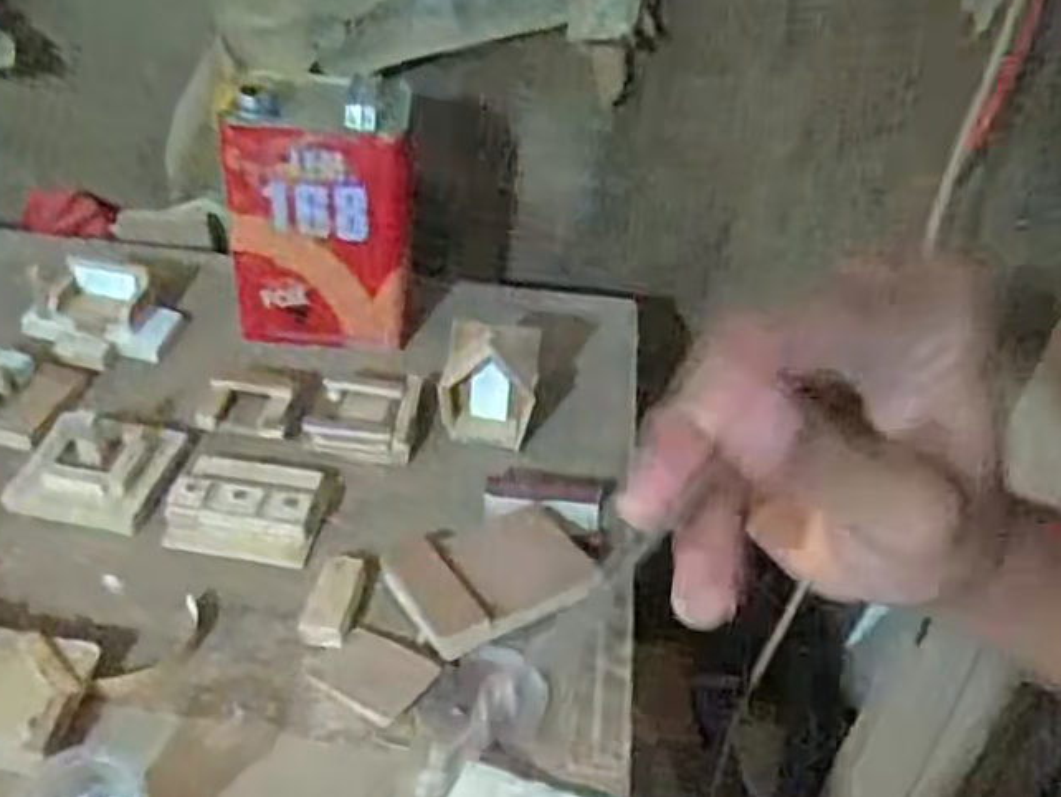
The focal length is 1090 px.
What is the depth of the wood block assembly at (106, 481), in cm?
93.5
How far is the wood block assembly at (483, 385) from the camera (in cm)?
102.4
